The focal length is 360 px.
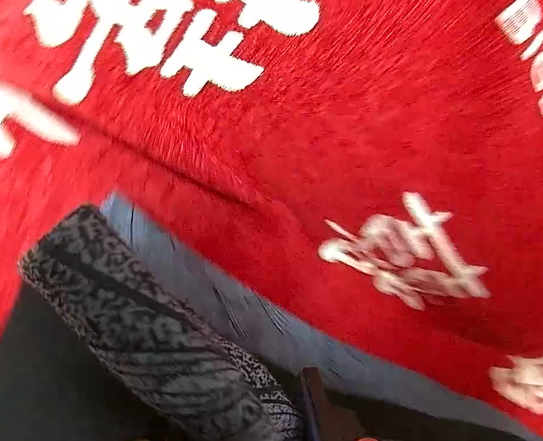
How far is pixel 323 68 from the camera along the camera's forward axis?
23.7 centimetres

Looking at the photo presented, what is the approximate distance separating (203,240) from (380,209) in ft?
0.51

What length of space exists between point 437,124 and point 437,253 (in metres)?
0.13

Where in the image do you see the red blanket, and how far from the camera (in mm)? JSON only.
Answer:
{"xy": [370, 92], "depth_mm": 248}

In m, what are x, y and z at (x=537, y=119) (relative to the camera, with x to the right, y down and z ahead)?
(0.219, -0.095, 0.231)

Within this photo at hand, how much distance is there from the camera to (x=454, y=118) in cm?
24.9

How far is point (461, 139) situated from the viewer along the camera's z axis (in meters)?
0.26

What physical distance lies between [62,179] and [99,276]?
0.21m

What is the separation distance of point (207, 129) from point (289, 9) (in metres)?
0.11

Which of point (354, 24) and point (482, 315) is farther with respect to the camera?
point (482, 315)

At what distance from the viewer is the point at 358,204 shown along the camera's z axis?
310mm

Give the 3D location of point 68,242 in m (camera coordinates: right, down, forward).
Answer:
(-0.050, 0.004, 0.079)

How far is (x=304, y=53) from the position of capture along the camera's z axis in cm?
23.1

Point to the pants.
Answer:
(51,389)

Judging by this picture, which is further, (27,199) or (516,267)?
(516,267)

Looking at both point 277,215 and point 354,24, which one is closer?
point 354,24

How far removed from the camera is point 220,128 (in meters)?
0.27

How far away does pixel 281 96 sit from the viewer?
0.25 meters

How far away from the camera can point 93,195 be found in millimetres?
254
